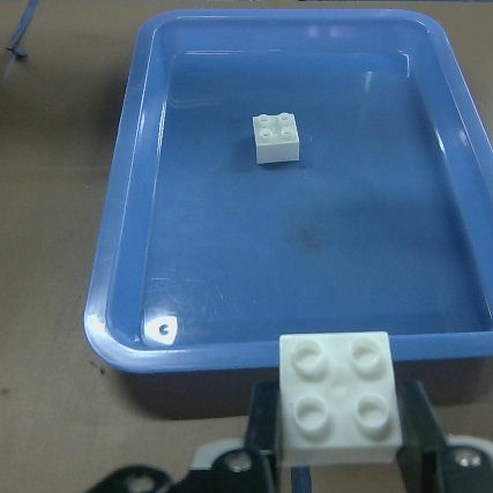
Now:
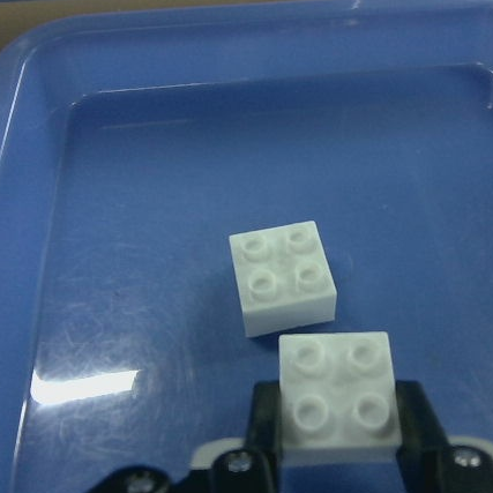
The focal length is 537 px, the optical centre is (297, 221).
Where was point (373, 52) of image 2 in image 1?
[340, 41]
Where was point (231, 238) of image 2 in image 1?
[254, 118]
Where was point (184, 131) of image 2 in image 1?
[232, 74]
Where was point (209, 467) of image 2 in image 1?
on the gripper
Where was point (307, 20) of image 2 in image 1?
[304, 20]
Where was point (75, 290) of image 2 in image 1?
[178, 139]
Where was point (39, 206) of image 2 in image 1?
[160, 102]
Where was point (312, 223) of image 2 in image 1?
[292, 115]
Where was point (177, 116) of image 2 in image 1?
[229, 67]
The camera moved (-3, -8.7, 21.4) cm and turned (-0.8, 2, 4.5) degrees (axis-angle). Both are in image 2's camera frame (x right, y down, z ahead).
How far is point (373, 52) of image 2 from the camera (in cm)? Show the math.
Same point in image 1: (340, 41)
Lens distortion: small
With the camera's turn undone = (340, 41) rotated by (0.8, -2, -4.5) degrees = (307, 31)
Disparity in x = 307 - 373 = -66 px
Pixels from centre = 307 - 297 = 10 px
Depth = (focal length * move right - pixels from centre * move ahead) / disparity = (537 * (-3) - 10 * 21.4) / (-66) = (-1611 - 214) / (-66) = -1825 / (-66) = 27.7 cm
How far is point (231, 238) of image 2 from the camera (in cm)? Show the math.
Same point in image 1: (254, 118)
Lens distortion: small
With the camera's turn undone = (254, 118) rotated by (0.8, -2, -4.5) degrees = (227, 114)
Disparity in y = 114 - 238 = -124 px
Pixels from centre = 114 - 221 = -107 px
Depth = (focal length * move down - pixels from centre * move ahead) / disparity = (537 * (-8.7) - (-107) * 21.4) / (-124) = (-4671.9 - (-2289.8)) / (-124) = -2382.1 / (-124) = 19.2 cm
